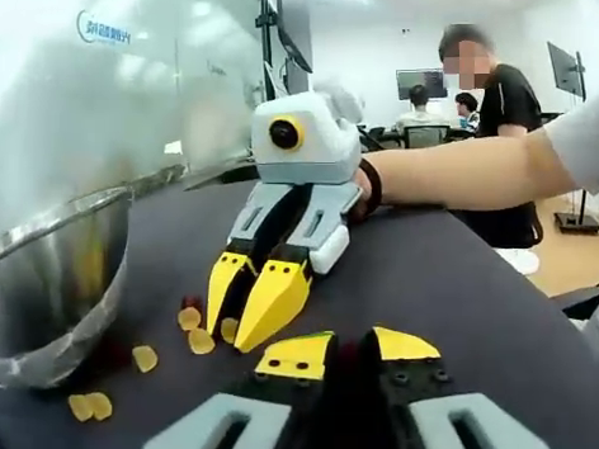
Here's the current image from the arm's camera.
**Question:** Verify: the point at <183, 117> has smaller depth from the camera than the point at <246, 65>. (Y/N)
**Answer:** Y.

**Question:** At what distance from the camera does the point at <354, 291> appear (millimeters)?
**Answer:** Roughly 174 mm.

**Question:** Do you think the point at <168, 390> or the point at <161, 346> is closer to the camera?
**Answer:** The point at <168, 390>.

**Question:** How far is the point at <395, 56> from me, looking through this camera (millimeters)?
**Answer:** Roughly 2986 mm.

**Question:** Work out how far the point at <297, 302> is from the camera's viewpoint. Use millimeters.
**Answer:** Roughly 156 mm.

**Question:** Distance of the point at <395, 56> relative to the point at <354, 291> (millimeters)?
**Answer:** Roughly 3862 mm.

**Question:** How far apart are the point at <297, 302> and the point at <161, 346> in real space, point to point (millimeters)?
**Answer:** Roughly 97 mm.

